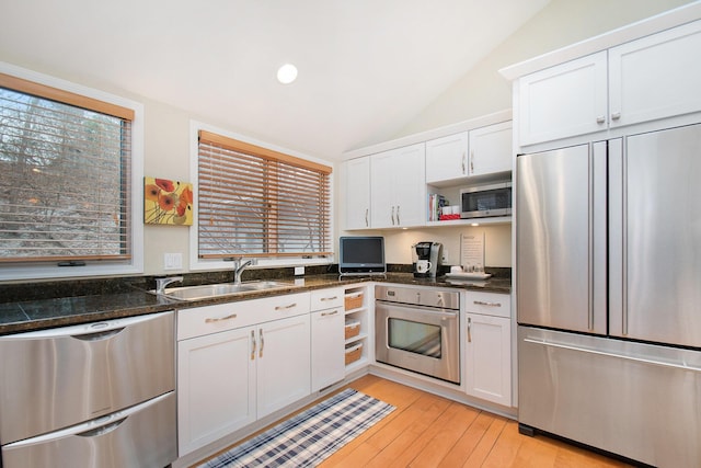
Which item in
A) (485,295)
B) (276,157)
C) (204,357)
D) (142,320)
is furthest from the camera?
(276,157)

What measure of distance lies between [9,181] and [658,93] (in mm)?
3467

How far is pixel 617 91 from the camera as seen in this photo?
1798 mm

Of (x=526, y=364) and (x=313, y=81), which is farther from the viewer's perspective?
(x=313, y=81)

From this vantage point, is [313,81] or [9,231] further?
[313,81]

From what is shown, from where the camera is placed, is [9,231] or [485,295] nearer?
[9,231]

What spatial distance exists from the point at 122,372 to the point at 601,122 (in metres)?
2.84

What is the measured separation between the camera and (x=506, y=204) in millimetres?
2480

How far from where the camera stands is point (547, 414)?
1.98 m

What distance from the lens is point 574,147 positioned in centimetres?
192

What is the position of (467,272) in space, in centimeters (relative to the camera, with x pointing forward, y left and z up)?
(282, -105, -34)

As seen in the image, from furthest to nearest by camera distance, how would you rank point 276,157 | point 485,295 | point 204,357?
1. point 276,157
2. point 485,295
3. point 204,357

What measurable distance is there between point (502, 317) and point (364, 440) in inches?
48.7

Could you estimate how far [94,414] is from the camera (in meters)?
1.35

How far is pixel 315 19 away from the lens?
2104 millimetres

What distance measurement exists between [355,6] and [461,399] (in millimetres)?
2984

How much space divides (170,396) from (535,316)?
7.15ft

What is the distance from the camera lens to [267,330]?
2.07 meters

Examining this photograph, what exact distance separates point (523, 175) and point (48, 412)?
271 centimetres

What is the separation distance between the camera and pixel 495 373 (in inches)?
88.0

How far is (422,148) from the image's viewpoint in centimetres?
297

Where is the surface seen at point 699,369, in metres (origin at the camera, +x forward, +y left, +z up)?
(1.57, -1.74, -0.68)

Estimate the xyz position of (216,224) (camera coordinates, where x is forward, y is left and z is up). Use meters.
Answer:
(2.50, 1.07, 0.08)
